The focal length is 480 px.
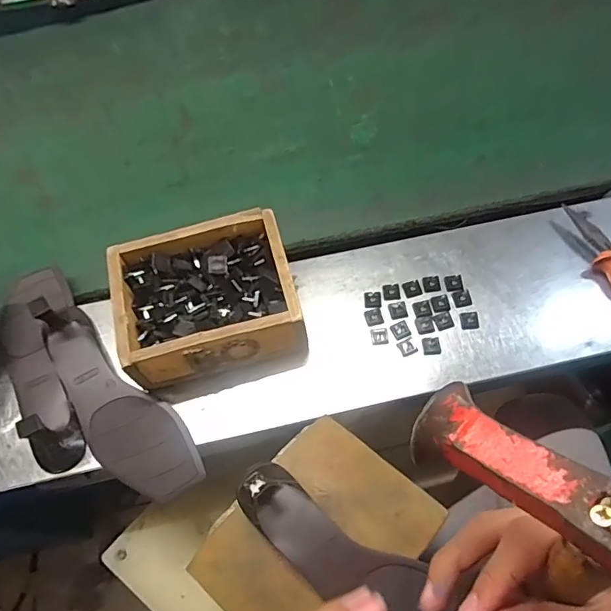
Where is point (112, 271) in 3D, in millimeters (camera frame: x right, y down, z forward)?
(-195, -29, 528)

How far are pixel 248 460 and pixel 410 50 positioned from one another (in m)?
0.661

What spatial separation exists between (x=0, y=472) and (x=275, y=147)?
0.512m

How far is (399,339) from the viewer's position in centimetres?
52.1

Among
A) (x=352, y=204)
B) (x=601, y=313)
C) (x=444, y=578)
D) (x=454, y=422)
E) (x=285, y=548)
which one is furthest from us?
(x=352, y=204)

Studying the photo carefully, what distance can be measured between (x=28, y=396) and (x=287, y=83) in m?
0.552

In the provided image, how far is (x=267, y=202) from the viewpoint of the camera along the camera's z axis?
2.169ft

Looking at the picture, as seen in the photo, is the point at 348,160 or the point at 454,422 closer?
the point at 454,422

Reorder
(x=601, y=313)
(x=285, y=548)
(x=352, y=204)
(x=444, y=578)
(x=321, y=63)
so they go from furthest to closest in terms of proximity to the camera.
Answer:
(x=321, y=63) → (x=352, y=204) → (x=601, y=313) → (x=285, y=548) → (x=444, y=578)

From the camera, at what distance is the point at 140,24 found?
871 mm

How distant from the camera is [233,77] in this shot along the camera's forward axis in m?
0.782

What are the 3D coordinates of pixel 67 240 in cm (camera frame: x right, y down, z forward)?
(-29.2, -7.3, 65.0)

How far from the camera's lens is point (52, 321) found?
0.532 m

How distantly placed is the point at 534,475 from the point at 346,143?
611 millimetres

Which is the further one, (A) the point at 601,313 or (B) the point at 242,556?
(A) the point at 601,313

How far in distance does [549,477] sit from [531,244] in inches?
18.73

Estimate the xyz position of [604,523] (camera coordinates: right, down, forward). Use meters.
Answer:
(0.094, 0.068, 0.136)

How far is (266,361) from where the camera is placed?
521 millimetres

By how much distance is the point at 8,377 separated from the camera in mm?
542

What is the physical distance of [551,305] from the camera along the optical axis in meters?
0.526

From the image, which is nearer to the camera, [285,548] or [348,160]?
[285,548]

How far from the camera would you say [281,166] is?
691mm

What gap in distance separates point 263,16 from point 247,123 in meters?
0.227
